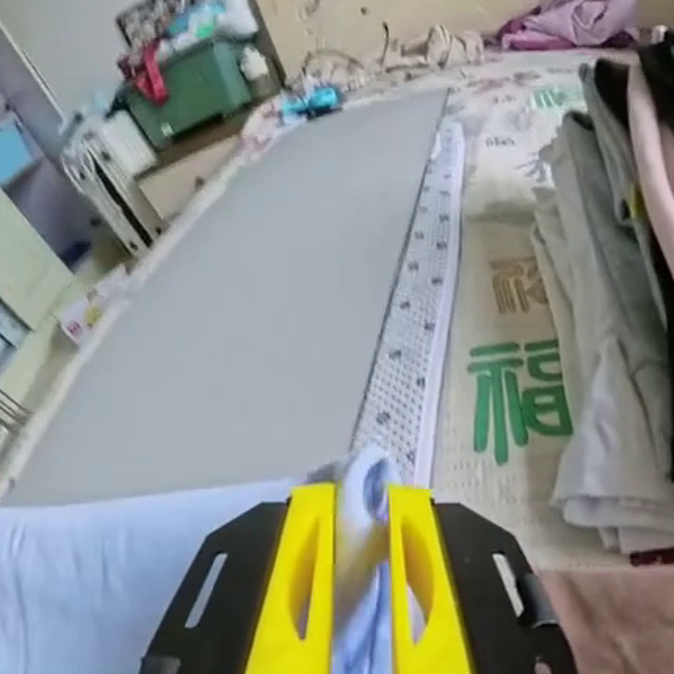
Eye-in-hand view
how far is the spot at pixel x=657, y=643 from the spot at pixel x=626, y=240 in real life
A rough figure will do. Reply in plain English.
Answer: Roughly 11 inches in a straight line.
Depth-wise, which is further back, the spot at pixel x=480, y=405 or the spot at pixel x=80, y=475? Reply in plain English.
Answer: The spot at pixel x=80, y=475 is the more distant one.
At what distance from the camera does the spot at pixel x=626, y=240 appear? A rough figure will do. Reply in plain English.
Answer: About 12 inches.
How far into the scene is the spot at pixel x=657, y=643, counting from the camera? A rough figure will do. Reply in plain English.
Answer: About 5 inches.
